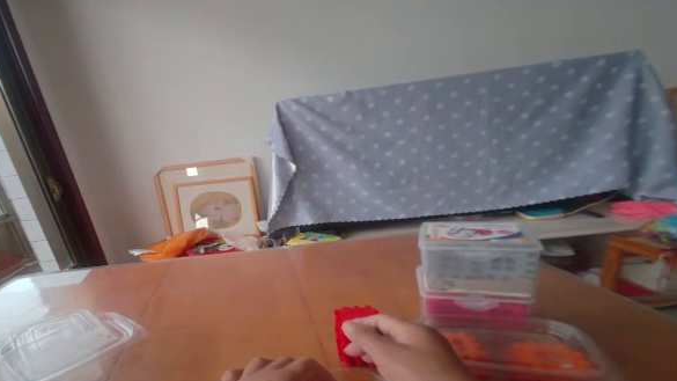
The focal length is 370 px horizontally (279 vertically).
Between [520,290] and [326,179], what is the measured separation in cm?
110.7

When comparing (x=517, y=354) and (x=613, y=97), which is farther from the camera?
(x=613, y=97)

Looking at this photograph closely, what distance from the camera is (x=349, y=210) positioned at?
1.624 m

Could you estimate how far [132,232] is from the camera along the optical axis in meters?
1.655

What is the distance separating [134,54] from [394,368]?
6.234ft

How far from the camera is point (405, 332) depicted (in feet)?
1.176

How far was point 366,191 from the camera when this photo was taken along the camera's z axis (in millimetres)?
1618

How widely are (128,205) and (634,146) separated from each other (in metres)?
2.122

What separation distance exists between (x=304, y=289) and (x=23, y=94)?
142.7 centimetres

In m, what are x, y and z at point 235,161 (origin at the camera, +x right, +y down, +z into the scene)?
(-0.476, -0.182, 1.682)

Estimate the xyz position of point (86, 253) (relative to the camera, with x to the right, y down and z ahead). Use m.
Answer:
(-1.178, 0.391, 1.487)

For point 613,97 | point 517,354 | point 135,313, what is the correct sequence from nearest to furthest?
point 517,354 < point 135,313 < point 613,97

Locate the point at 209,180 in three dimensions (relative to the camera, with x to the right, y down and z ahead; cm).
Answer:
(-61.5, -6.8, 170.0)

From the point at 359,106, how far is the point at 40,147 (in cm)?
129.0

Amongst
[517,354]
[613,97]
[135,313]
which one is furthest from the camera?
[613,97]

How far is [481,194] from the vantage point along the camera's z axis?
1794mm

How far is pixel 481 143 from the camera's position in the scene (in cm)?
170.3

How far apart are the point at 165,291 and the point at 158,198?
1.119 metres

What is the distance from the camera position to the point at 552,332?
49.4 cm

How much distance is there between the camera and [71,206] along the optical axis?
4.601 feet

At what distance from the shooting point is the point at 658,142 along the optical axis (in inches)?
71.81
